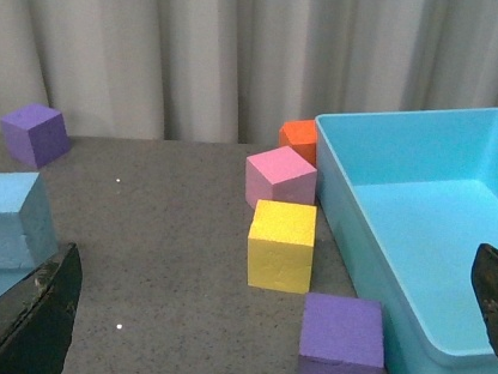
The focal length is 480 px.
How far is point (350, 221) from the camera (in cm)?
44.3
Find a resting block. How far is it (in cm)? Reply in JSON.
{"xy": [37, 140], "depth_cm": 62.9}
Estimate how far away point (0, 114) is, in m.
0.702
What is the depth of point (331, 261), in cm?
48.4
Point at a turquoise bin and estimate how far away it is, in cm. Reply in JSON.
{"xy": [420, 186], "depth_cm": 59.7}
